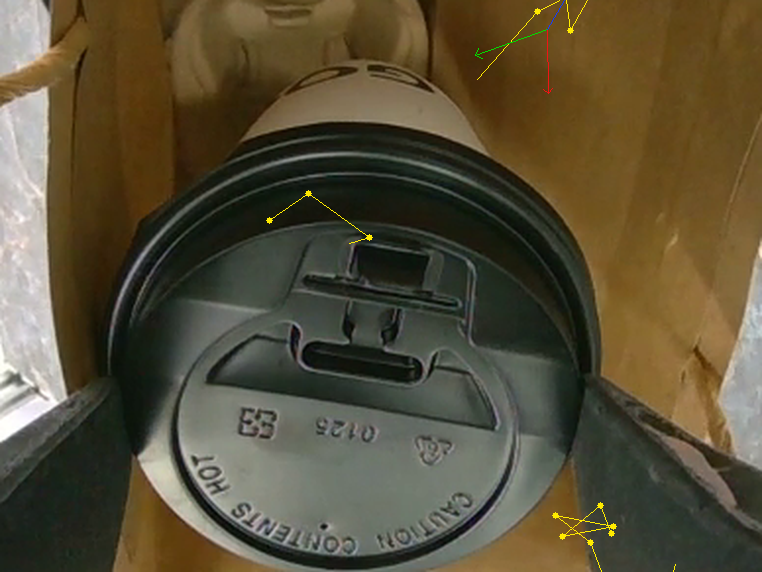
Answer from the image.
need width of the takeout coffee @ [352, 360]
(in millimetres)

Approximately 84 mm.

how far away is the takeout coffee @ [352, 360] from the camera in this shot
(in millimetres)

Approximately 139 mm.

